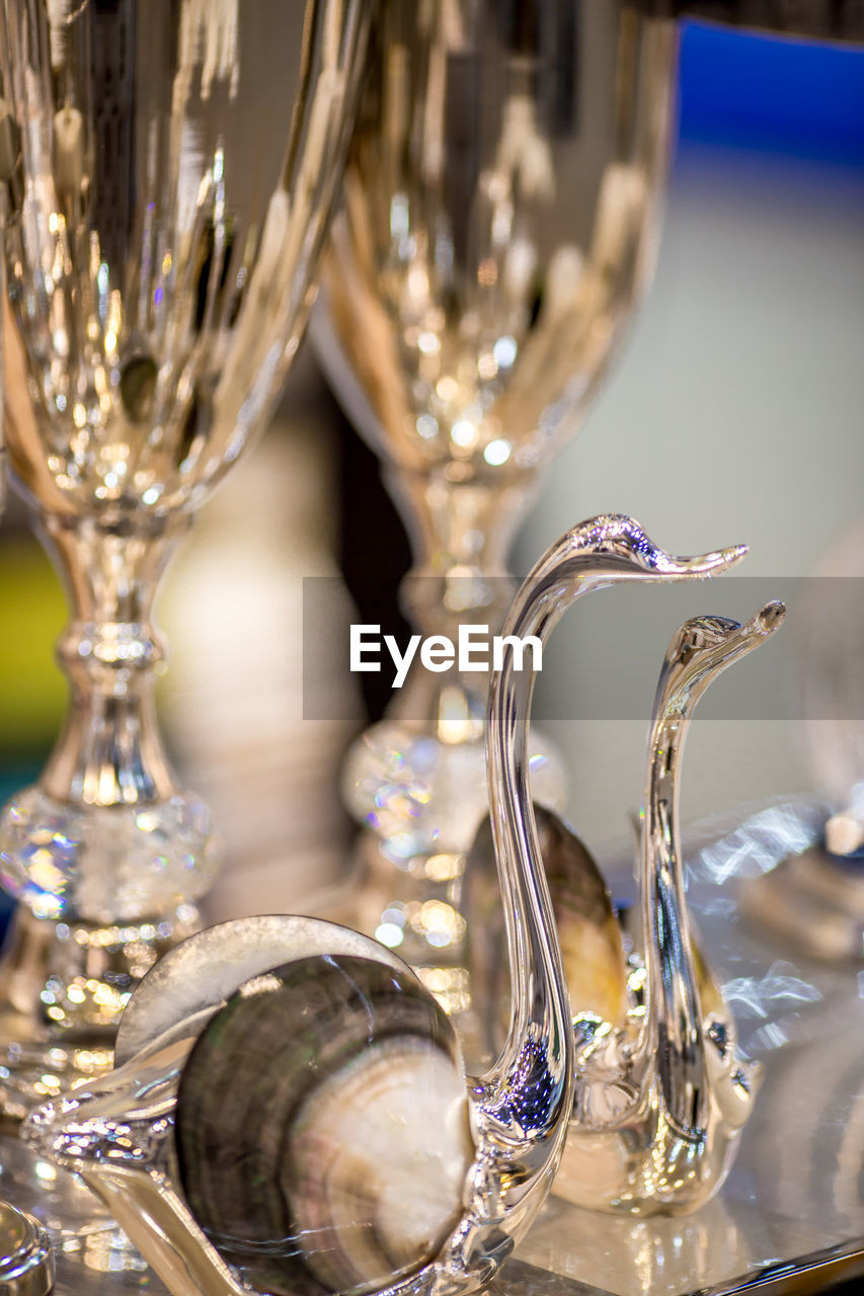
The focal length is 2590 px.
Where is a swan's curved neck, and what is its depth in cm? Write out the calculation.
Location: (514, 820)
Endpoints: (508, 1137), (592, 519)
Size in the image = √((592 − 508)² + (1137 − 519)²) = 624 px
True size ≈ 10.3 cm
Depth = focal length × true size ÷ size in the image = 2590 × 10.3 ÷ 624 = 42.8 cm
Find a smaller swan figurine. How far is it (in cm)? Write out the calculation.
Location: (649, 996)
Endpoints: (633, 1209), (685, 624)
Size in the image = √((685 − 633)² + (1209 − 624)²) = 587 px
True size ≈ 10.2 cm
Depth = focal length × true size ÷ size in the image = 2590 × 10.2 ÷ 587 = 45.0 cm
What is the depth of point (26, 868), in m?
0.519
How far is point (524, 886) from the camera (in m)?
0.437
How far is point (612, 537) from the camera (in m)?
0.414
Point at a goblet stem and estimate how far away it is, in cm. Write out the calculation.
Location: (438, 726)
Endpoints: (445, 1009), (461, 466)
Size in the image = √((461 − 445)² + (1009 − 466)²) = 543 px
True size ≈ 12.6 cm
Depth = focal length × true size ÷ size in the image = 2590 × 12.6 ÷ 543 = 60.1 cm
